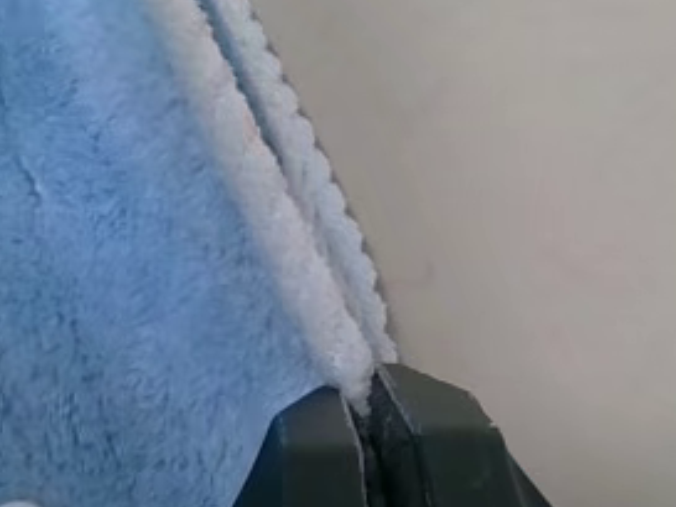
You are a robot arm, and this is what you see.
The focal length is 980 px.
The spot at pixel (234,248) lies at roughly 10.8 centimetres from the camera.
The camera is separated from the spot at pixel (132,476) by 9.9 centimetres.
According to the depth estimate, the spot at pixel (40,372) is 10.3 centimetres from the camera.
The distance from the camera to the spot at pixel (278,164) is 11.4 centimetres.
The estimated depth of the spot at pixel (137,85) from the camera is 11.8 centimetres.
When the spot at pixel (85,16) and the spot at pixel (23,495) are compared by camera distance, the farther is the spot at pixel (85,16).
